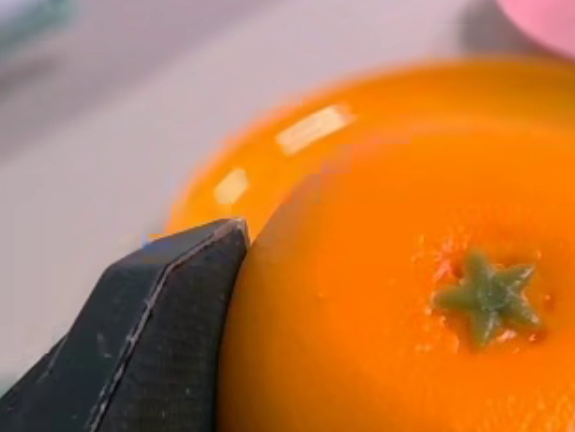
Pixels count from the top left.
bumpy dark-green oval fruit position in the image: No bumpy dark-green oval fruit visible
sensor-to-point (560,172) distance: 86 mm
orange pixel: (486,360)
